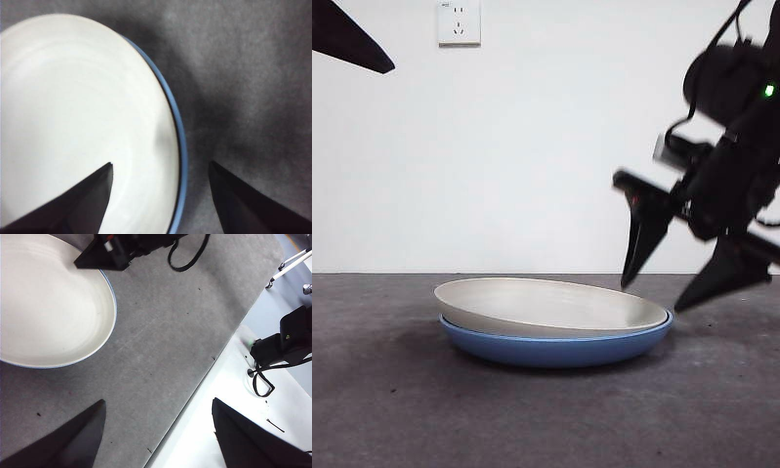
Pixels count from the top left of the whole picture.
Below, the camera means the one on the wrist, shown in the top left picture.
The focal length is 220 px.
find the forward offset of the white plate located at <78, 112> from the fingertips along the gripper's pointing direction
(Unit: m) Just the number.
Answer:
0.06
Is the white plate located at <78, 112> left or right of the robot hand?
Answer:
left
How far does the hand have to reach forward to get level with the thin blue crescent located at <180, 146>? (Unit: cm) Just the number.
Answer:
1
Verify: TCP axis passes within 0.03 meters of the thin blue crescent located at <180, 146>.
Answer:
yep
